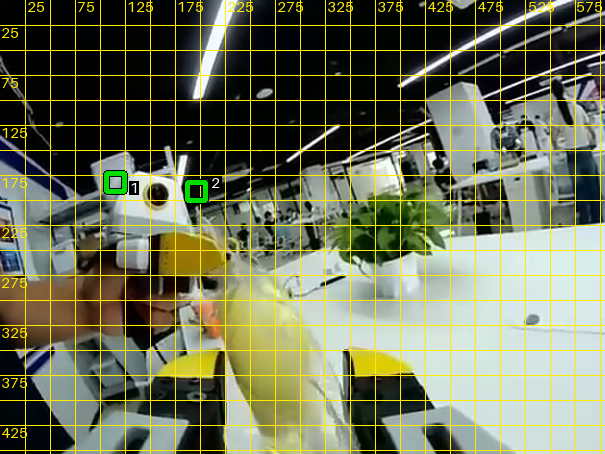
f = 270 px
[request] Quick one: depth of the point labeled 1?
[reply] 21.5 centimetres
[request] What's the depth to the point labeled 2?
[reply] 555.3 centimetres
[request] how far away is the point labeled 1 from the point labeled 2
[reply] 578.4 centimetres
